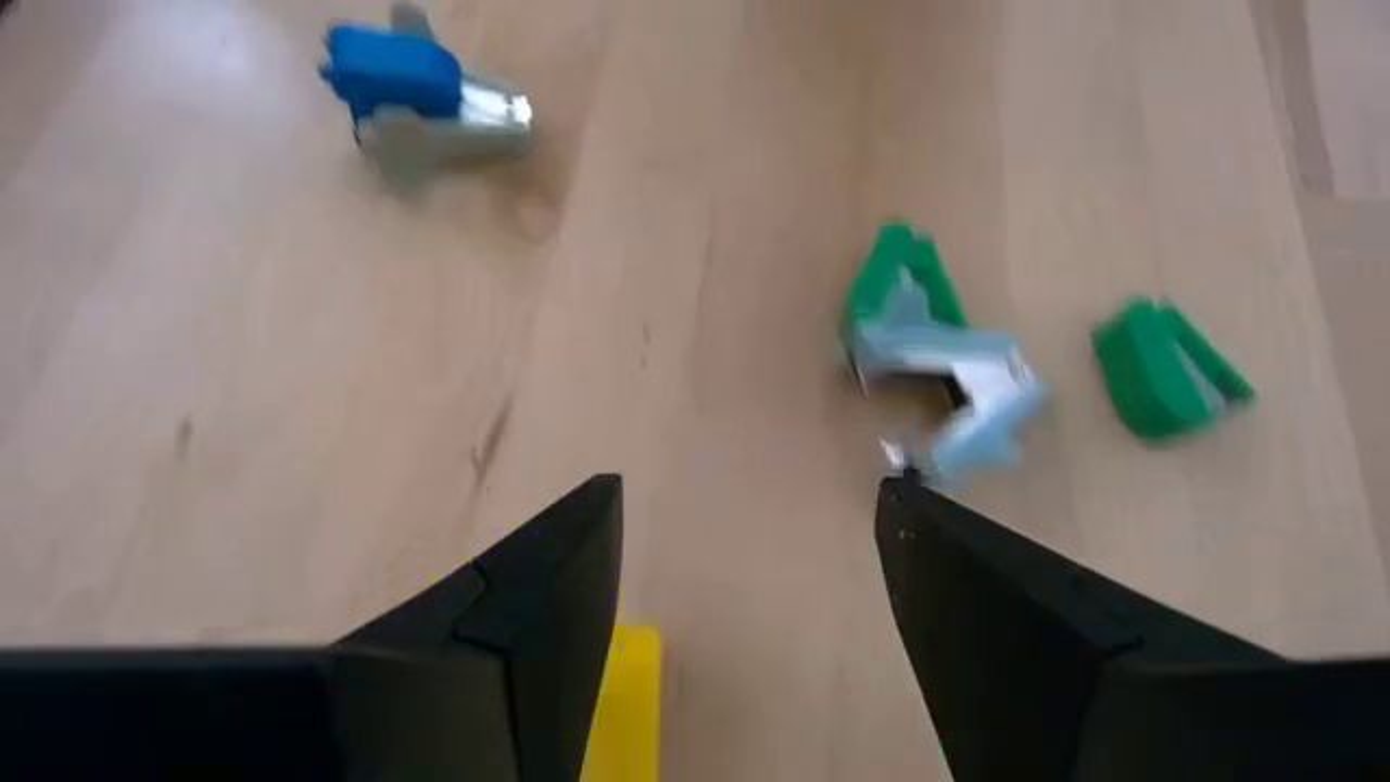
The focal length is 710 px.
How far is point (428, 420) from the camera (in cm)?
19.9
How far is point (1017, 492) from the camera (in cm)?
19.0
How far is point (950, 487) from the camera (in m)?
0.191
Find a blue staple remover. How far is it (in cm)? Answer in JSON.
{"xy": [413, 81], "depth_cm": 20.5}
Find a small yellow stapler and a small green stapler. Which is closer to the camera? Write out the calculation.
Small yellow stapler: at (630, 700), depth ≈ 15.1 cm
Small green stapler: at (1169, 363), depth ≈ 18.7 cm
Depths: 15.1 < 18.7
Closer to the camera: small yellow stapler
